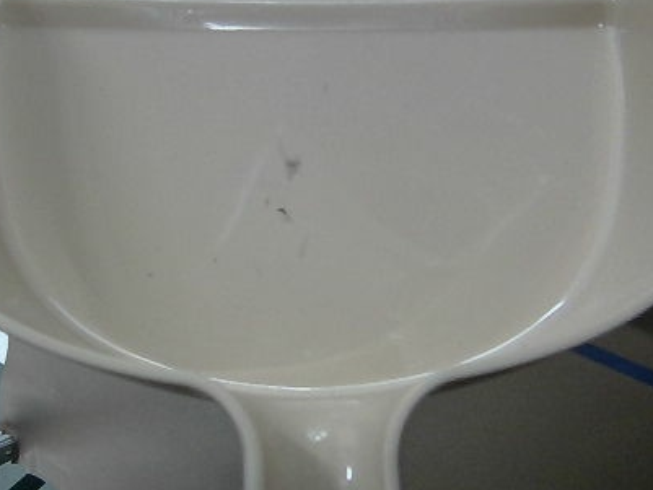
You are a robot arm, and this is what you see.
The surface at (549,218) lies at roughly 237 millimeters from the camera.
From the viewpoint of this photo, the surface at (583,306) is 212 millimeters away.
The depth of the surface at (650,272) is 205 millimeters.
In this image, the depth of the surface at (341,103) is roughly 246 millimeters.
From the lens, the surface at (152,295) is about 221 millimeters away.
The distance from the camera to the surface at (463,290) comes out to 226 millimeters.
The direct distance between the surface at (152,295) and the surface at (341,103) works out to 87 millimeters.
